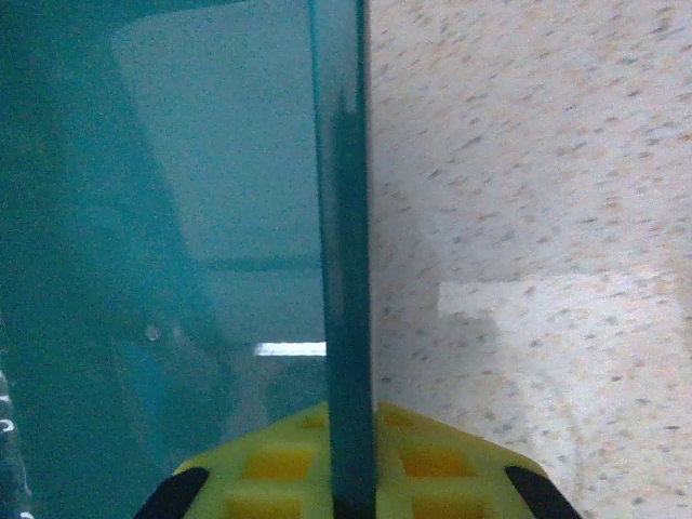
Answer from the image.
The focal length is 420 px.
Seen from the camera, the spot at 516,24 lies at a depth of 0.167 meters.
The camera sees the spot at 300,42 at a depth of 0.138 meters.
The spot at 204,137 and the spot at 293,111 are 0.033 meters apart.
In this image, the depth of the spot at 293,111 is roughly 0.142 meters.
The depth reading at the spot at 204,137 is 0.148 meters.
